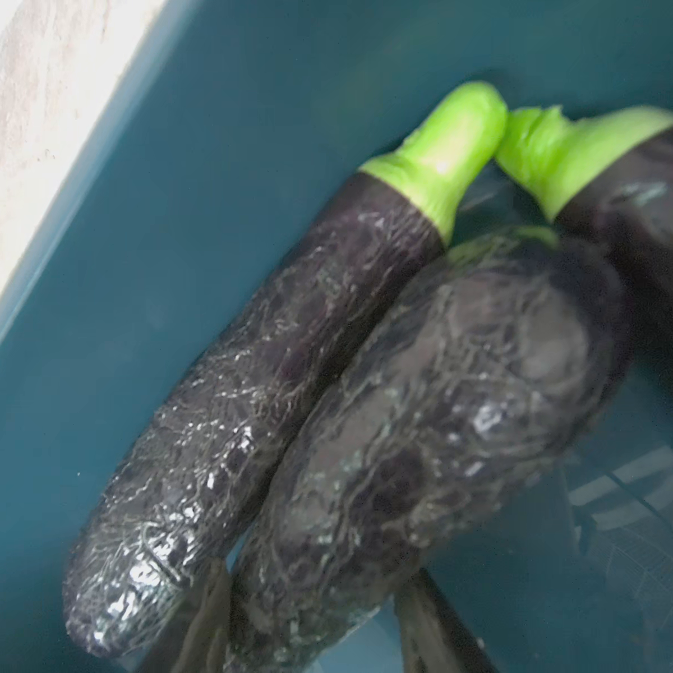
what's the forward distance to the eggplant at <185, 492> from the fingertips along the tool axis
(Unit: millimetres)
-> 11 mm
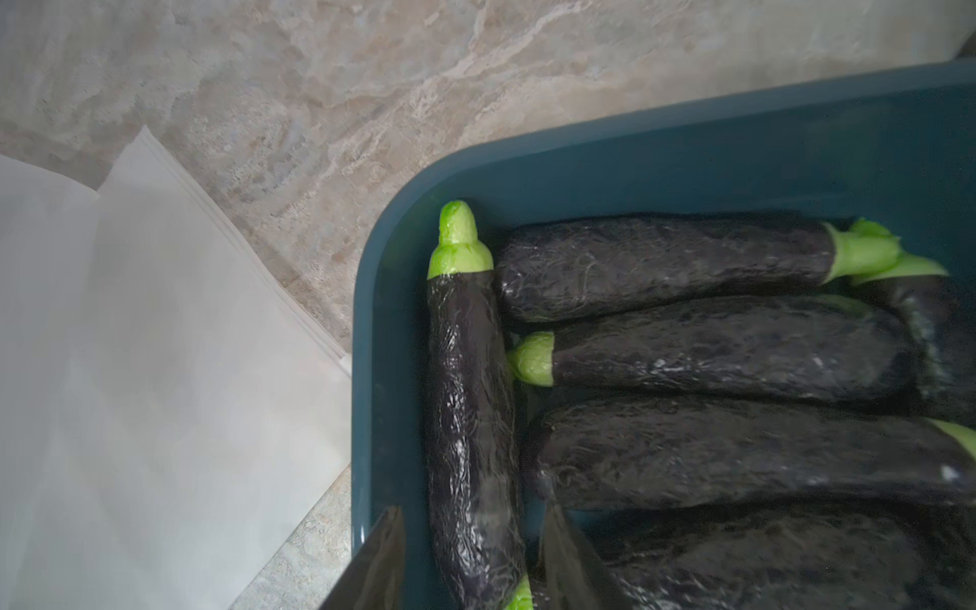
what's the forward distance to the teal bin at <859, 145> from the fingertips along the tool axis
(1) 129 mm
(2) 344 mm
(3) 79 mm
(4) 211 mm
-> 3
